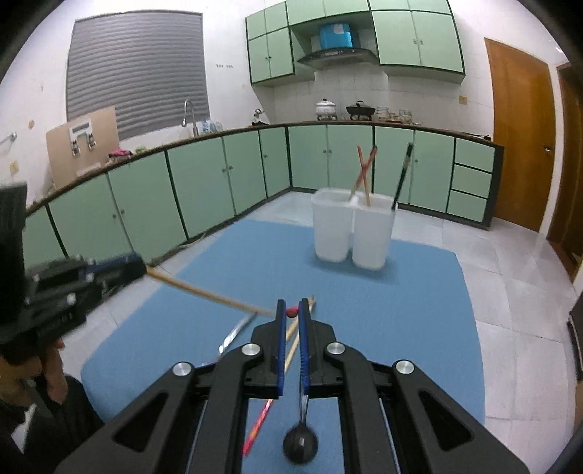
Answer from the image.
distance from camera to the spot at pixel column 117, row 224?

around 110.0 centimetres

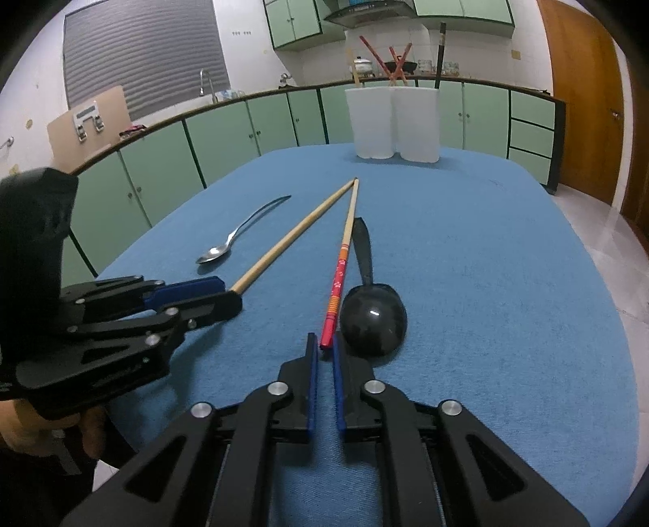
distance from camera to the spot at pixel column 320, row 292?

around 16.2 centimetres

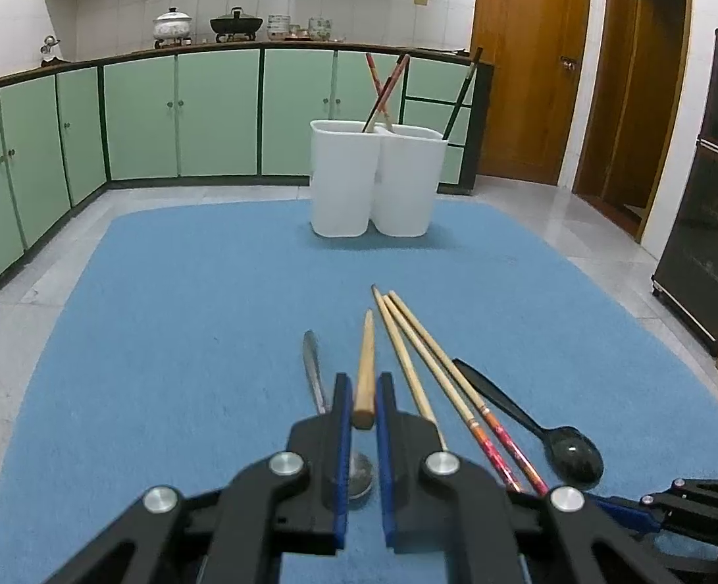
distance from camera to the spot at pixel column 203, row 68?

around 178.6 centimetres

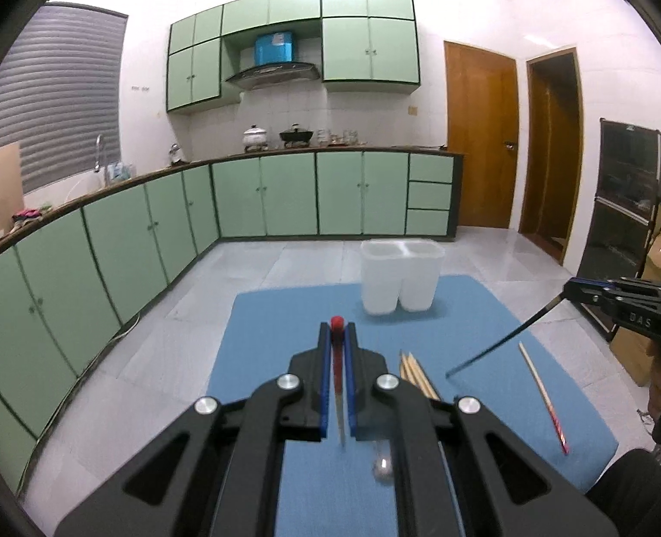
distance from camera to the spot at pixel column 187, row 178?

around 178.9 centimetres

